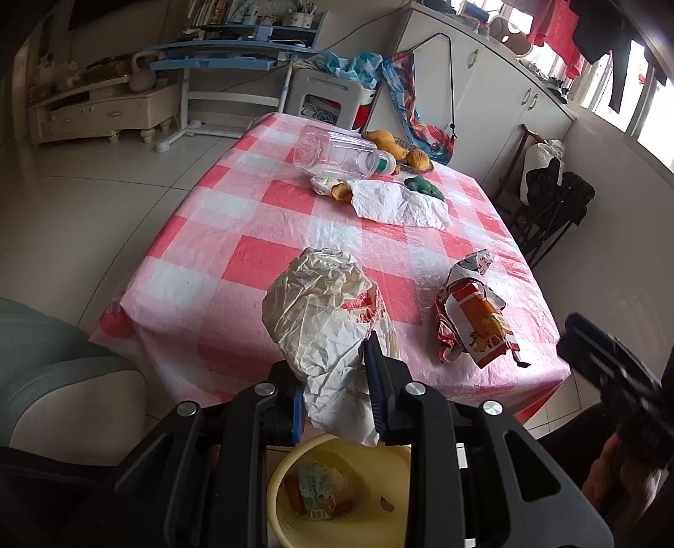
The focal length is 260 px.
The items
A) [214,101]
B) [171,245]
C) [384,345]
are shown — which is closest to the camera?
[384,345]

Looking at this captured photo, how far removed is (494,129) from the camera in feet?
3.55

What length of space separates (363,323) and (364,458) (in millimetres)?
420

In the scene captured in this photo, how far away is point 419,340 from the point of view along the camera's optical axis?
200 mm

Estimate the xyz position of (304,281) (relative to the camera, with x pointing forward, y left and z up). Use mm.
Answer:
(109, 13, -3)

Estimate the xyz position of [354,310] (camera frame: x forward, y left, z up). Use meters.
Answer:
(0.107, -0.008, -0.015)

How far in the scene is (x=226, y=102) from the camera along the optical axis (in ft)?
3.90

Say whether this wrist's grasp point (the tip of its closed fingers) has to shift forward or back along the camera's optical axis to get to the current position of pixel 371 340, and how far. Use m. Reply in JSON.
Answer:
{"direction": "back", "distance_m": 0.025}

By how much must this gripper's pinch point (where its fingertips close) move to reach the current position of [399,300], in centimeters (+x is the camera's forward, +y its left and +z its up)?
(9.4, -5.8, 1.2)

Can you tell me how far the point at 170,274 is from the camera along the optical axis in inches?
6.68

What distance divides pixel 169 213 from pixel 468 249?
923 millimetres

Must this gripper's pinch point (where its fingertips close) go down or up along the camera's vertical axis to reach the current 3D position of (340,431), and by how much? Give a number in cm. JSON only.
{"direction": "down", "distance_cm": 2.7}

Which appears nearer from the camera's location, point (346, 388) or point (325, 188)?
point (346, 388)

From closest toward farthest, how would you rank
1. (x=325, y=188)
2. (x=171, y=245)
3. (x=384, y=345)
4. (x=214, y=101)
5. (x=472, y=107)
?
1. (x=384, y=345)
2. (x=171, y=245)
3. (x=325, y=188)
4. (x=472, y=107)
5. (x=214, y=101)

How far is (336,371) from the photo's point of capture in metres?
0.09

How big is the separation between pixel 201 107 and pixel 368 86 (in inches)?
39.65

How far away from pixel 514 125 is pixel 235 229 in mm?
1595

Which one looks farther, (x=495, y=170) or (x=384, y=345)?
(x=495, y=170)

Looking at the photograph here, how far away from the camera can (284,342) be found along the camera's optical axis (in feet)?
0.29

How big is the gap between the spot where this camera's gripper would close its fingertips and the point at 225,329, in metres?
0.08

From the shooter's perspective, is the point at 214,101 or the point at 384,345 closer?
the point at 384,345

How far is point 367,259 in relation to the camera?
247 millimetres

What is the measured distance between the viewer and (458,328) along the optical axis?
0.19 metres

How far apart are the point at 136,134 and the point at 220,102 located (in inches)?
22.94

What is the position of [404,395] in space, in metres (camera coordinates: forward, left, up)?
(0.073, -0.022, -0.038)

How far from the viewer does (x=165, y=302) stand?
15.4cm

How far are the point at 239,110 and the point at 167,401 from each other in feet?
4.92
